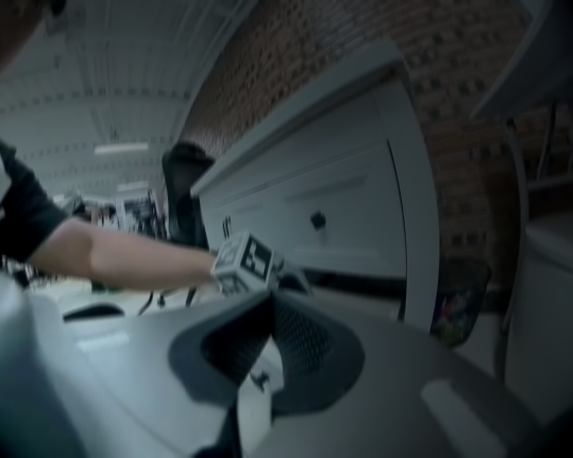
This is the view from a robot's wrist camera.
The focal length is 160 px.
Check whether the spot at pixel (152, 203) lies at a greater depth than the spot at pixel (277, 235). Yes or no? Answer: yes
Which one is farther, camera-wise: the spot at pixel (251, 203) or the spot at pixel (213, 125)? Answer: the spot at pixel (213, 125)
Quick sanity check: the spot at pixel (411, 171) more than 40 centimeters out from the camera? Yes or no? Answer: no
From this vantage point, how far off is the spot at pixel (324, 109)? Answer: 24.9 centimeters
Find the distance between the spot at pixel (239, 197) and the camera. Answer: 53.0 centimeters
